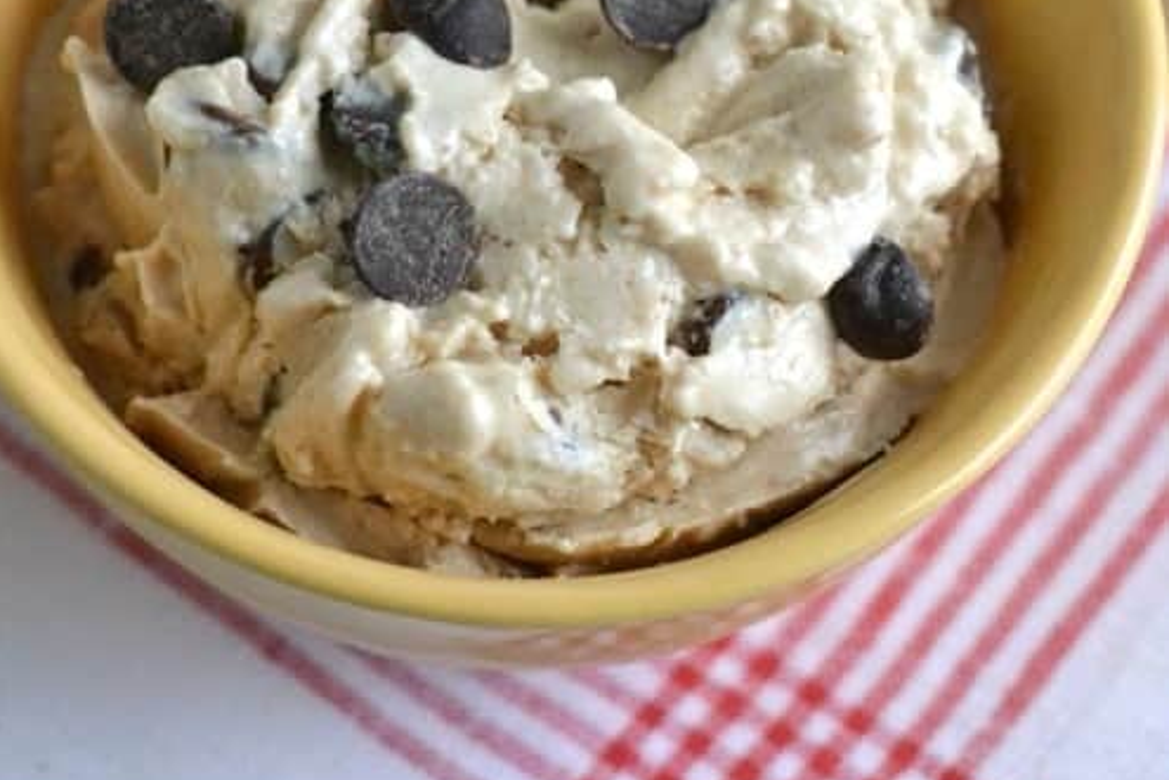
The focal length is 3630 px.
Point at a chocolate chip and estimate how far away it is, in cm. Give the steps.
Position in the image: (166, 27)
Edge pixels: (102, 31), (239, 22)
Span in the image = √((239 − 102)² + (31 − 22)²) = 137 px
True span ≈ 1.1 cm
Depth = focal length × true span / span in the image = 3630 × 1.1 / 137 = 29.1 cm
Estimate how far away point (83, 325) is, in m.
0.305
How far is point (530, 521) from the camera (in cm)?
28.5
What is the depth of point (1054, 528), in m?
0.319
